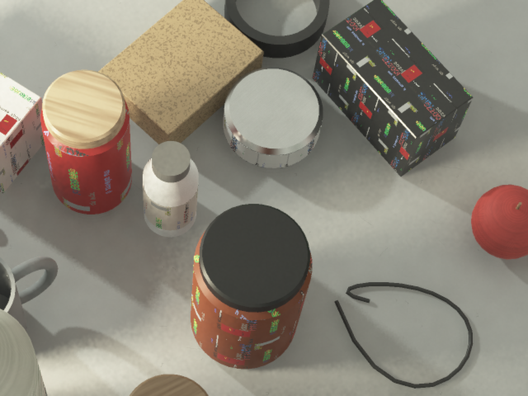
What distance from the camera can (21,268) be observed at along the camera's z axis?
1020 millimetres

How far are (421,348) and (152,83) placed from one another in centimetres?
31.8

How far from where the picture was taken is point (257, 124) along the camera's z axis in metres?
1.136

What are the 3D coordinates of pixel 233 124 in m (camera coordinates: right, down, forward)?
(-0.026, -0.062, 1.134)

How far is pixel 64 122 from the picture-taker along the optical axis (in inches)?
39.69

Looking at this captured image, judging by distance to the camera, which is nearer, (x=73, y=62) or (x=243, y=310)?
(x=243, y=310)

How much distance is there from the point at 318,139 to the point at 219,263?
0.248m

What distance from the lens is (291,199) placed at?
1149 mm

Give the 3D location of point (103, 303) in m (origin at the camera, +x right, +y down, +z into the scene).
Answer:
(-0.132, 0.086, 1.099)

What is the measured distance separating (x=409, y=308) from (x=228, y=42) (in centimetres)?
27.8

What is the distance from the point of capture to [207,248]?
964 millimetres

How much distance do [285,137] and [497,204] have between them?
0.609 ft

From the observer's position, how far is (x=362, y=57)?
3.679 feet

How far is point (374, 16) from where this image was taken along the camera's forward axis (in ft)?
3.735

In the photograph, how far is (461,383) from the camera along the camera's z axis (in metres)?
1.093

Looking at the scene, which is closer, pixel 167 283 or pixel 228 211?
pixel 228 211

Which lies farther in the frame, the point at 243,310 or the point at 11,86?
the point at 11,86
